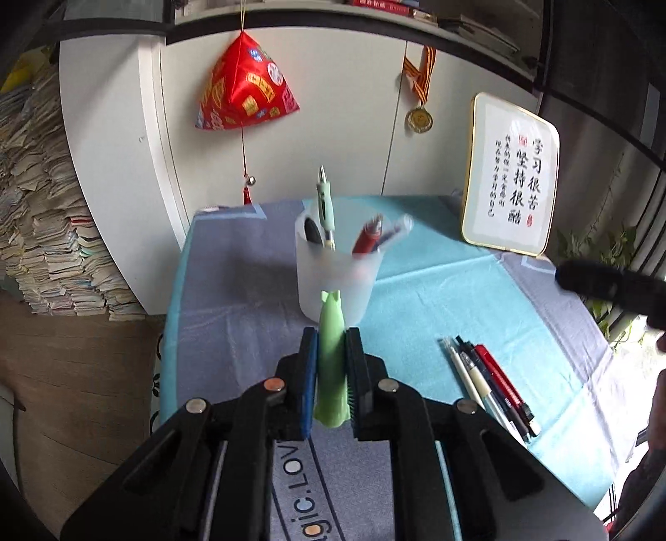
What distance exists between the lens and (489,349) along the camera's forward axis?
225mm

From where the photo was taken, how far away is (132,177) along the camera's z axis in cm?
39.2

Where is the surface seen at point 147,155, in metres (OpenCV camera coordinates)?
(-0.380, -0.235, 0.375)

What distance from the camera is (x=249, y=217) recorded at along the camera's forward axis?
0.350 meters

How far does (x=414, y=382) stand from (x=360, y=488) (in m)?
0.102

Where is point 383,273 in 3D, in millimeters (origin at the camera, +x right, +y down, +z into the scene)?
(57, 2, 291)

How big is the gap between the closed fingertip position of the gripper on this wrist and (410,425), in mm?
75

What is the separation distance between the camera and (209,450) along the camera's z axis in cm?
5.3

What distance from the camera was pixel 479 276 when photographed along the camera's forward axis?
30.0 centimetres

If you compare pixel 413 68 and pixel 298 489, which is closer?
pixel 298 489

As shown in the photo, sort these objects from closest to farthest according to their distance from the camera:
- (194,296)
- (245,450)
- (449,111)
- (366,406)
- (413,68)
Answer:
(245,450) → (366,406) → (194,296) → (413,68) → (449,111)

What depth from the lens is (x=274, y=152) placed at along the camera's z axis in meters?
0.516

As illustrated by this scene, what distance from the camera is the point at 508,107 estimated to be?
266 millimetres

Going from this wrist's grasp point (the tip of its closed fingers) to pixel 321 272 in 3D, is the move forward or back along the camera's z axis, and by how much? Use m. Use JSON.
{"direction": "forward", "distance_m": 0.057}

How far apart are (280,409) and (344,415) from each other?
0.145ft

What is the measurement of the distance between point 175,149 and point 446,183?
0.724 meters

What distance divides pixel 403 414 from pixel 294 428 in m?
0.032

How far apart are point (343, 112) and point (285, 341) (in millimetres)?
493

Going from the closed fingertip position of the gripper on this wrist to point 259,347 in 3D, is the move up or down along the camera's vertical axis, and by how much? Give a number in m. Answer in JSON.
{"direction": "down", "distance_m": 0.032}

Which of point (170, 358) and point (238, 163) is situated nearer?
point (170, 358)

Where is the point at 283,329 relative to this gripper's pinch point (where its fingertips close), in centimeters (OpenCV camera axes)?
(-4.7, 1.8, 9.8)

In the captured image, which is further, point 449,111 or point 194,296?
point 449,111

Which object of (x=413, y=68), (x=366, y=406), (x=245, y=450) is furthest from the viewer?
(x=413, y=68)

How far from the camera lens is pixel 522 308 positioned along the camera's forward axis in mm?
266

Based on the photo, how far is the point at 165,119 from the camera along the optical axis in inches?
15.03

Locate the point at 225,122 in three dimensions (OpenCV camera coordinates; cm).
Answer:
(-19.1, -26.1, 36.4)

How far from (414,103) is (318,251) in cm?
53.7
